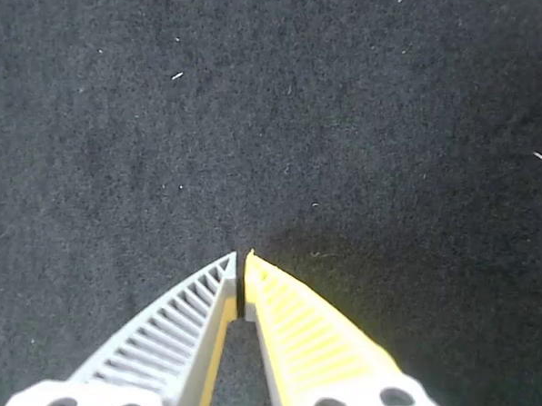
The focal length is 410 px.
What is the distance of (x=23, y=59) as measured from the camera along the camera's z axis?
176mm

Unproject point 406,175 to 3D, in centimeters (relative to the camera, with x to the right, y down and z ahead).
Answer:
(4.8, -1.0, 14.6)

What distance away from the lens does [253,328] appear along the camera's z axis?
14.4 cm

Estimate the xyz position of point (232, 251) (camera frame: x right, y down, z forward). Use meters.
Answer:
(-0.014, 0.018, 0.150)

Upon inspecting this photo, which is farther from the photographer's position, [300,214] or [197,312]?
[300,214]

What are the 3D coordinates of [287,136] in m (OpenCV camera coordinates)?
(0.006, -0.025, 0.157)

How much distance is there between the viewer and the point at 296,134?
0.514ft

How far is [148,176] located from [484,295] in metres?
0.13

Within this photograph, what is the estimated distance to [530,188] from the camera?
0.14 meters

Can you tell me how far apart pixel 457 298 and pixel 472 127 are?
0.06 meters

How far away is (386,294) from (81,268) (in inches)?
4.50

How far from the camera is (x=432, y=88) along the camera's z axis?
150 millimetres

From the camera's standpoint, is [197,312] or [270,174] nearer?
[197,312]

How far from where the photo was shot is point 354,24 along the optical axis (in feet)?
0.52

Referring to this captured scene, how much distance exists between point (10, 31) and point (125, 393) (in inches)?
6.91

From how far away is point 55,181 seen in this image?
16.6 centimetres

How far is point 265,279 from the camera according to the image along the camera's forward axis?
0.12 metres

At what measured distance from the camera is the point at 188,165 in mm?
159

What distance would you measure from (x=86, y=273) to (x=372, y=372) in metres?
0.12

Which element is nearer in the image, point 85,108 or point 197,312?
point 197,312

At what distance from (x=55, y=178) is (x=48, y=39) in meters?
0.06
